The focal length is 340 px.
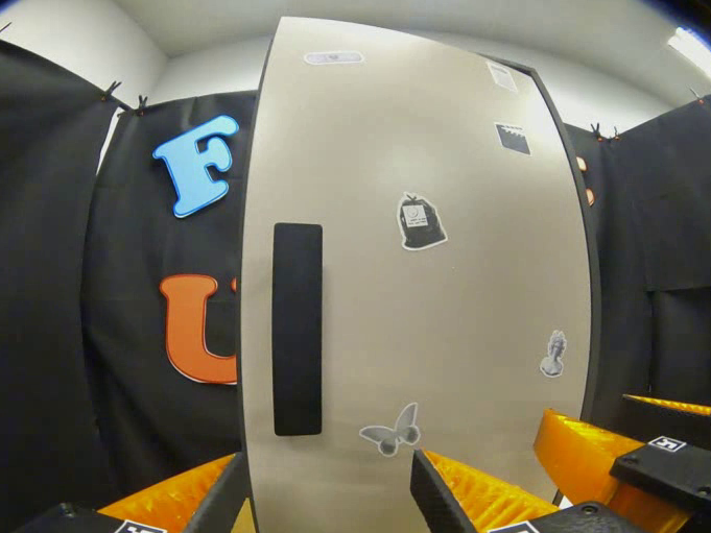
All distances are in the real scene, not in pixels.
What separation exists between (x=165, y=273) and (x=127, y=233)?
18.3 centimetres

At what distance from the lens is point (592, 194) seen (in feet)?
2.963

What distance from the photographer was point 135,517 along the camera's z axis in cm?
6.2

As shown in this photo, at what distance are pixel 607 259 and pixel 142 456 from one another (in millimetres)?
1486

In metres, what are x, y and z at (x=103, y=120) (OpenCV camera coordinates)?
(-0.734, -0.543, 0.698)

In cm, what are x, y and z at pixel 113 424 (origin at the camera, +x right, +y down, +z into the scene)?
(-62.8, 43.7, 59.9)

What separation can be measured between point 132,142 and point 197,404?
890mm

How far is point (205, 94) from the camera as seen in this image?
97.3cm

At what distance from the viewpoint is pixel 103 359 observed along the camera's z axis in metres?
0.627

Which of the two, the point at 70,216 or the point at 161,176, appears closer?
the point at 70,216

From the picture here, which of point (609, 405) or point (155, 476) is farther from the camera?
point (609, 405)

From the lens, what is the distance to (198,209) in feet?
2.534

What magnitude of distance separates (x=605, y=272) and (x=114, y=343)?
1395 millimetres

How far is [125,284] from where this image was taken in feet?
2.263

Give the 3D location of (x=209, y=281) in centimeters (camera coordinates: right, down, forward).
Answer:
(-33.7, 3.1, 71.9)

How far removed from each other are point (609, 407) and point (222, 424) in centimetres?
112.9

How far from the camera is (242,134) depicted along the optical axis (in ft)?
2.799

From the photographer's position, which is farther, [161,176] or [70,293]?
[161,176]

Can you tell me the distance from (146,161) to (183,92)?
444 millimetres

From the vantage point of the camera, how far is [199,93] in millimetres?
978

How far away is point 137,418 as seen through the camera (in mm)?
612
